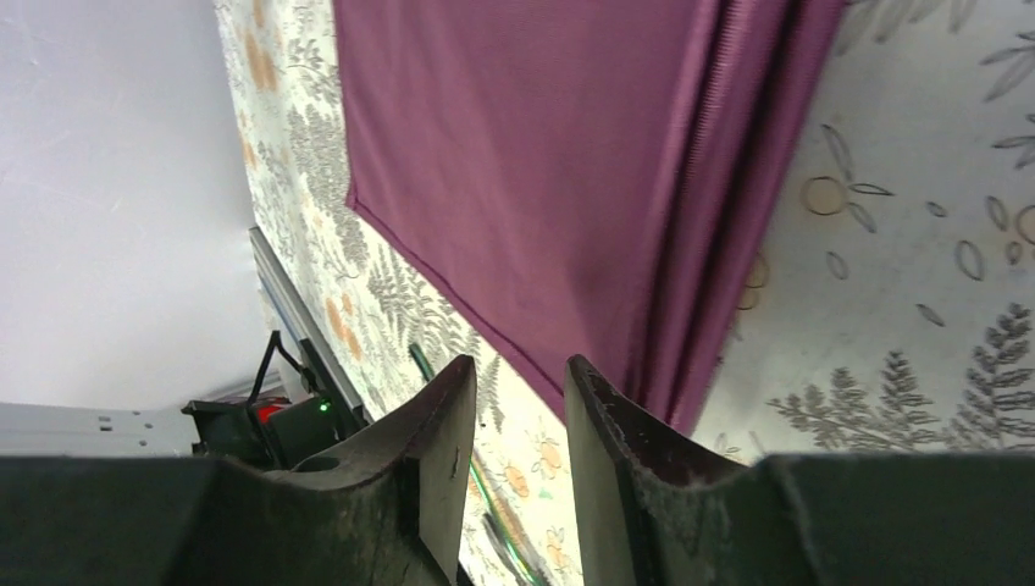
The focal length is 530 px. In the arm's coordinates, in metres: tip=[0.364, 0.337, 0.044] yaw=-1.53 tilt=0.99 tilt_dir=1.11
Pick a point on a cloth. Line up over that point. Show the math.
Cloth: pixel (537, 110)
Going straight down, the gripper lands at: (609, 326)
Error right in the picture ≈ -0.035 m
Error up in the picture ≈ 0.062 m
Picture right, in the arm's axes = (cos(yaw), sin(yaw)) = (cos(-1.53), sin(-1.53)) = (0.041, -0.999)
Picture up, in the arm's axes = (-sin(yaw), cos(yaw)) = (0.999, 0.041)
Move = error right × picture right + error up × picture up = -0.035 × (0.041, -0.999) + 0.062 × (0.999, 0.041) = (0.061, 0.038) m
Goal = tip + move = (0.364, 0.337) + (0.061, 0.038) = (0.425, 0.375) m
Length of the move = √(0.061² + 0.038²) = 0.072 m
Lined up before the move (within 0.02 m)? 0.072 ≥ 0.02, so no
